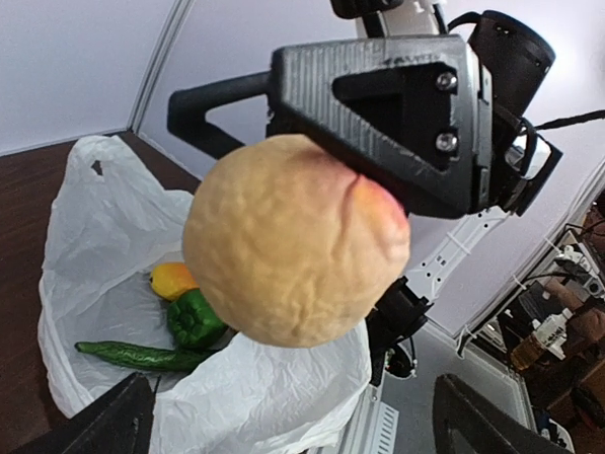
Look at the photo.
Q1. A crop window starts centred on the image; to move it farther from the yellow-orange fruit seen at 173,279, should it slide right or left?
(a) left
(b) right
A1. b

Q2. When laying out callouts, which side of the green pepper seen at 194,318, left or right, is farther from the gripper?
(a) left
(b) right
A2. a

